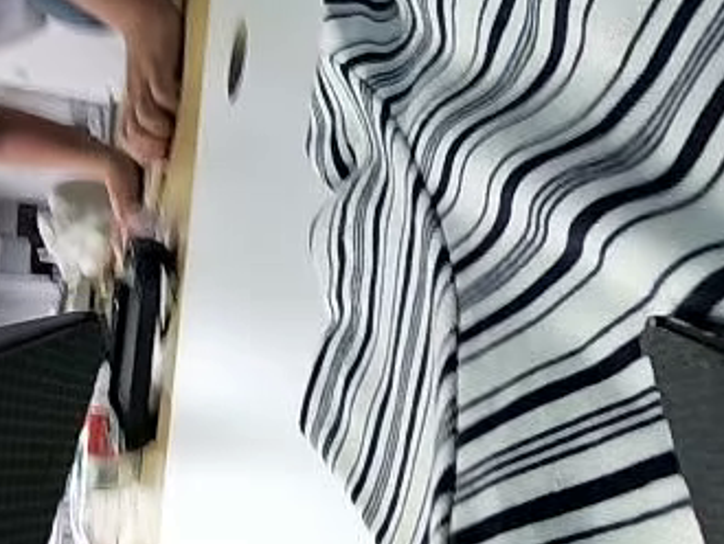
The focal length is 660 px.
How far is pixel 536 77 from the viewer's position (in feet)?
0.358

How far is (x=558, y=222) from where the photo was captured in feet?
0.351

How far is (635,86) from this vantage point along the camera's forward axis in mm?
95

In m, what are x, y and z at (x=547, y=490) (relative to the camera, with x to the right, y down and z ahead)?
(0.031, 0.037, 0.108)

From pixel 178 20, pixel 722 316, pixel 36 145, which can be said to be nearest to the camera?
pixel 722 316

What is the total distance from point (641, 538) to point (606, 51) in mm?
72

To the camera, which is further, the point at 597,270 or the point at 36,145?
the point at 36,145

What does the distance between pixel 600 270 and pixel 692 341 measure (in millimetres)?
25

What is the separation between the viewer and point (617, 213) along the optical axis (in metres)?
0.098

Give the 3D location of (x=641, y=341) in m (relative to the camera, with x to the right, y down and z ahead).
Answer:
(0.037, 0.009, 0.087)

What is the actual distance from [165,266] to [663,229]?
57.7cm

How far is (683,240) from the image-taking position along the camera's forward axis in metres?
0.089

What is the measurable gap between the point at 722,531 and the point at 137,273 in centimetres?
59.1

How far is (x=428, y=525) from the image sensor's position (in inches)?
5.19

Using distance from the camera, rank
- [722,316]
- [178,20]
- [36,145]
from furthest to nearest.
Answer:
[36,145]
[178,20]
[722,316]

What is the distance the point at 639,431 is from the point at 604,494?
0.015 meters

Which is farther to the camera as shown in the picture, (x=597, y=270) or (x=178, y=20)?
(x=178, y=20)

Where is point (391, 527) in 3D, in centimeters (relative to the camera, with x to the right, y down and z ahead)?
(0.6, 5.6, 14.2)

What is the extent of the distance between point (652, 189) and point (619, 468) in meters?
0.042

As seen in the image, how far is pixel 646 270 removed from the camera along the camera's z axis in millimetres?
93

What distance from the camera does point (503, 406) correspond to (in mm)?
119

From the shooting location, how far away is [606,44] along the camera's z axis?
0.323 feet

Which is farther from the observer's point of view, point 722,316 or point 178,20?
point 178,20
